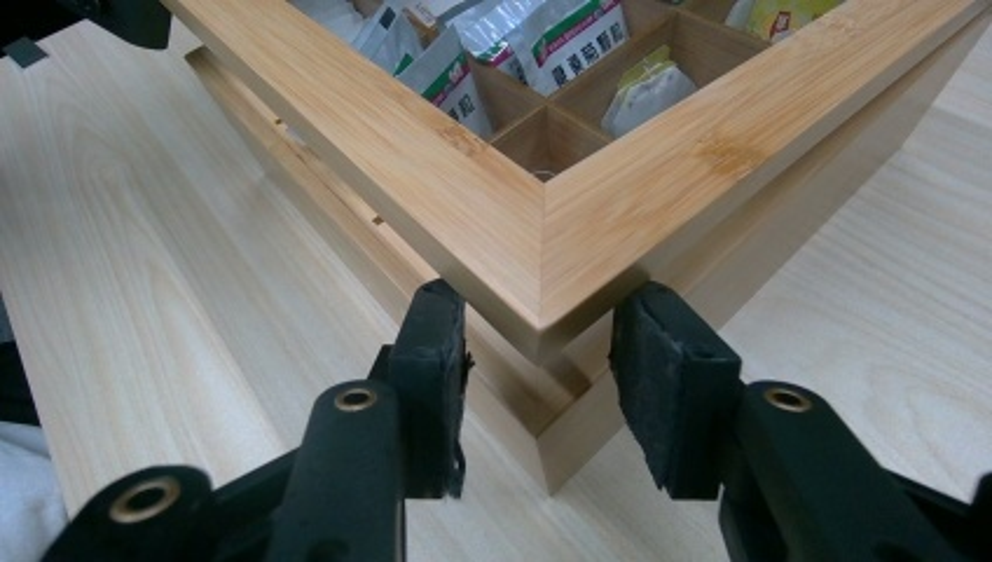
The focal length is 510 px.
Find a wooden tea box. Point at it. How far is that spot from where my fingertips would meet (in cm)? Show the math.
Where the fingertips would meet: pixel (535, 310), depth ≈ 11.2 cm
Wooden tea box: pixel (684, 204), depth ≈ 8.8 cm
Forward = object depth - fingertip depth = 8.8 - 11.2 = -2.4 cm
Right of the fingertips ≈ 2.4 cm
Down from the fingertips ≈ -2.0 cm
Distance = √(forward² + right² + down²) = √((-2.4)² + 2.4² + (-2.0)²) = 3.9 cm
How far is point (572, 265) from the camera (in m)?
0.082
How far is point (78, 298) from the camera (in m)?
0.254
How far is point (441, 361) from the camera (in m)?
0.071
